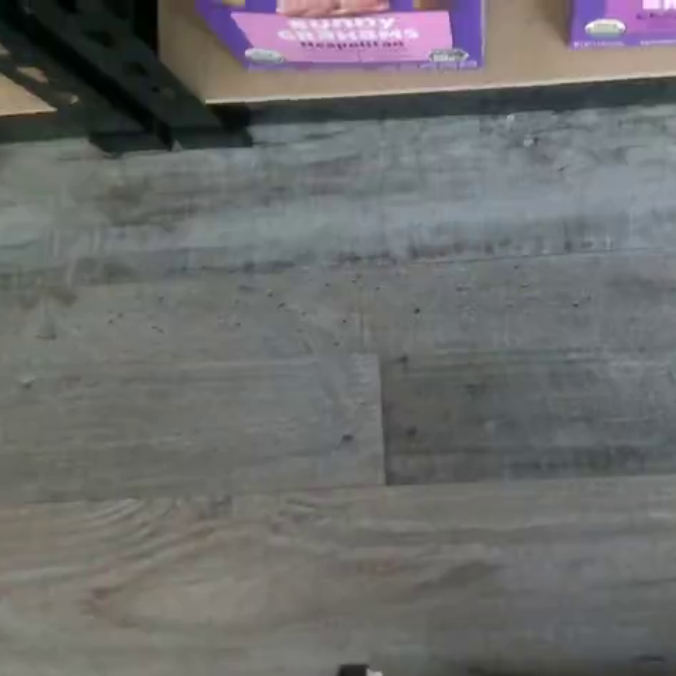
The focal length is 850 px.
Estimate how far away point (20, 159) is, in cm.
57.9
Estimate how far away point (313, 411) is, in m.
0.549
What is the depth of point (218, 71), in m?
0.494
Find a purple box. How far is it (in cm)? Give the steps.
Location: (271, 34)
Opposite edges: (217, 35), (483, 35)
Apparent size = 483 − 217 = 266 px
Actual size ≈ 13.7 cm
Depth = focal length × actual size ÷ apparent size = 850 × 13.7 ÷ 266 = 43.8 cm
